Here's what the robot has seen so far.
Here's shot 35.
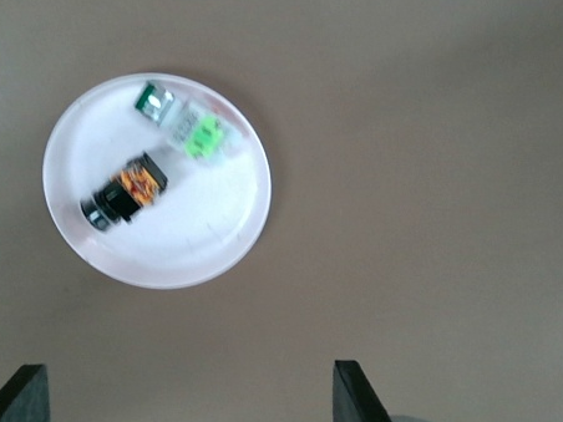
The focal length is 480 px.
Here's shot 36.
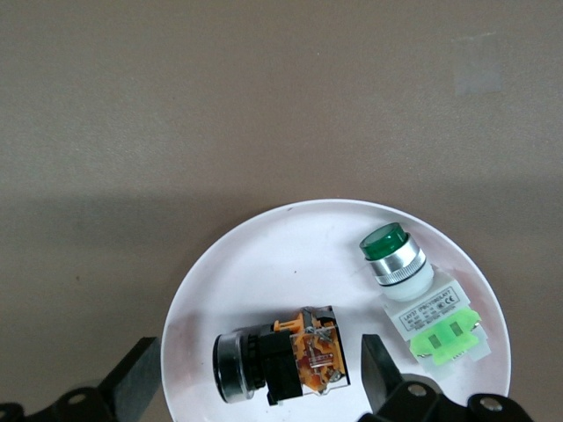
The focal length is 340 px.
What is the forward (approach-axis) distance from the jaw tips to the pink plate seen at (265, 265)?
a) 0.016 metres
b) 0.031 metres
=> b)
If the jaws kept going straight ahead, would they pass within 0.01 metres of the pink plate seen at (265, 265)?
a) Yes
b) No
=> b)
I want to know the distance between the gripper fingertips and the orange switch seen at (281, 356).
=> 0.014 metres
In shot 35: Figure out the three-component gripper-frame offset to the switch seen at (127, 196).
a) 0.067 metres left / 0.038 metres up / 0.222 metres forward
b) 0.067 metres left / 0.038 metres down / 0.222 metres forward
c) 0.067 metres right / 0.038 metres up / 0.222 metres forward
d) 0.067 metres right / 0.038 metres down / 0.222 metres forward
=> a)
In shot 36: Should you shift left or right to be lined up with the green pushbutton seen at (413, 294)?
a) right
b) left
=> a)
